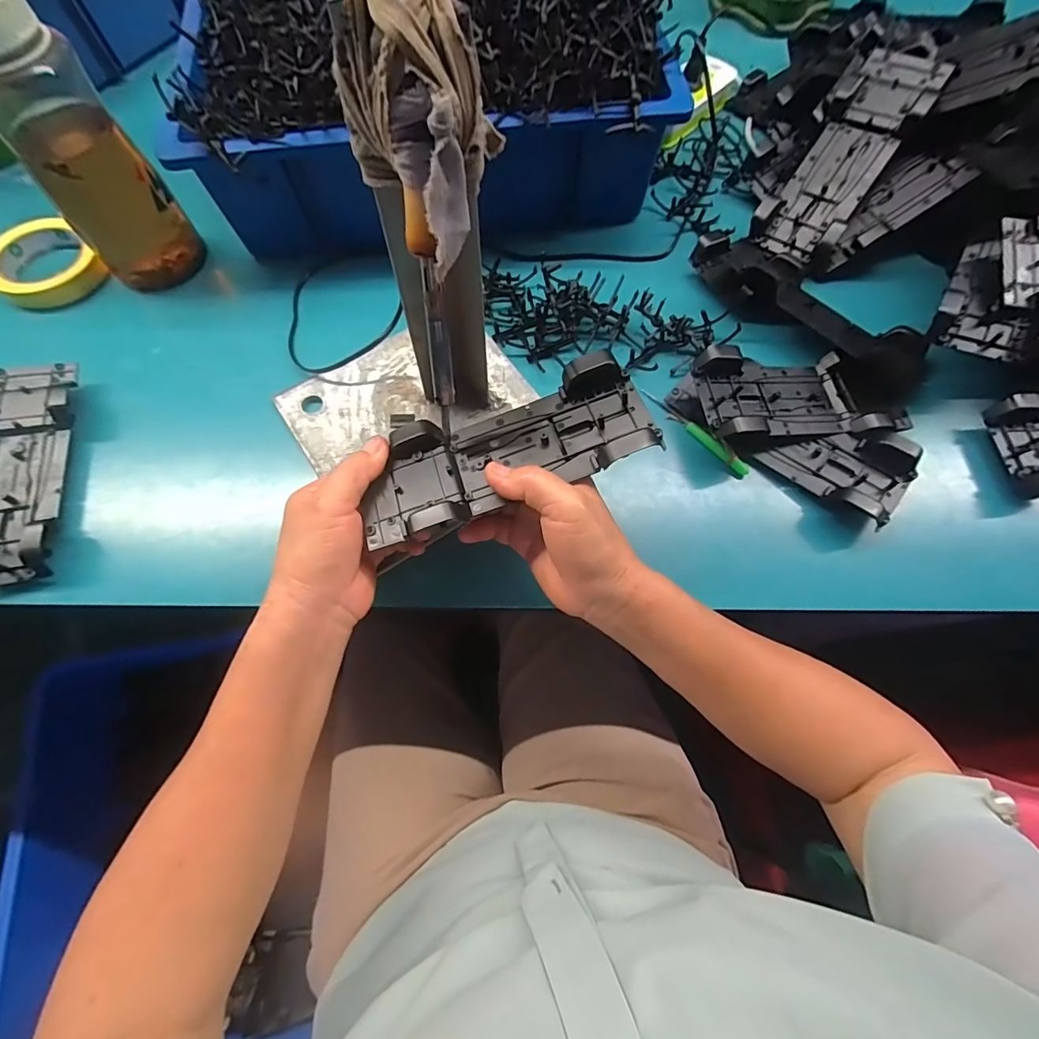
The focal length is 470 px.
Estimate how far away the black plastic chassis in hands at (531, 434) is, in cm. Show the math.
Edges: (360, 509), (635, 387)
Actual size across the view ≈ 19.3 cm
Size in pixels = √((635 - 360)² + (509 - 387)²) = 301 px
Depth = focal length × actual size / size in pixels = 470 × 19.3 / 301 = 30.1 cm
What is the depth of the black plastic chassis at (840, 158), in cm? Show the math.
Edges: (911, 54), (771, 253)
Actual size across the view ≈ 22.9 cm
Size in pixels = √((911 - 771)² + (253 - 54)²) = 243 px
Depth = focal length × actual size / size in pixels = 470 × 22.9 / 243 = 44.3 cm
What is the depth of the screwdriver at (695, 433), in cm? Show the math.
Edges: (645, 391), (743, 478)
Actual size across the view ≈ 11.4 cm
Size in pixels = √((743 - 645)² + (478 - 391)²) = 131 px
Depth = focal length × actual size / size in pixels = 470 × 11.4 / 131 = 40.9 cm
